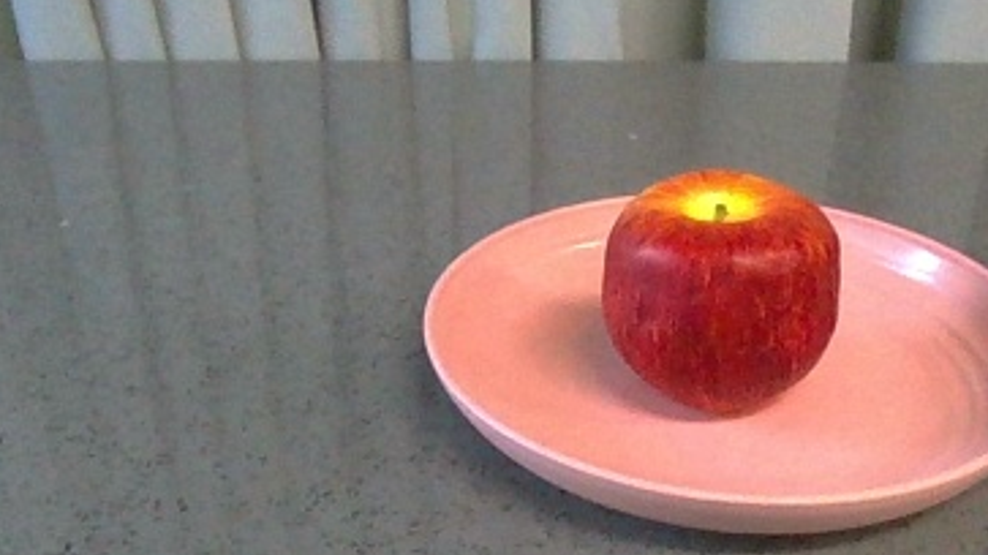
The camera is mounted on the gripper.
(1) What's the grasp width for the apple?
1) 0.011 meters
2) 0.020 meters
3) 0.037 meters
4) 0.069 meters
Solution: 4)
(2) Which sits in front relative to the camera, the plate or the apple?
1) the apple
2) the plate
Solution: 1)
